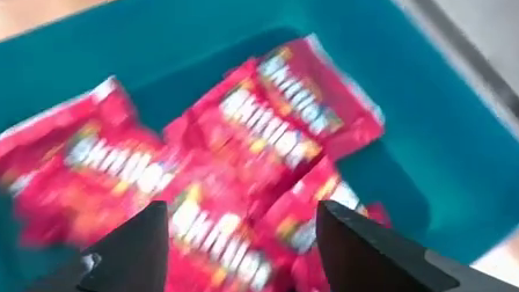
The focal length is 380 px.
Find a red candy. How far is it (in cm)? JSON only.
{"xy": [315, 95], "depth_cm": 23.6}
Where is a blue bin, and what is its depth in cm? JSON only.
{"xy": [454, 176], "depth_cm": 21.0}
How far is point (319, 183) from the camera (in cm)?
19.6
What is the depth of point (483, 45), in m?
0.284
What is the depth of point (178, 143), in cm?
21.6
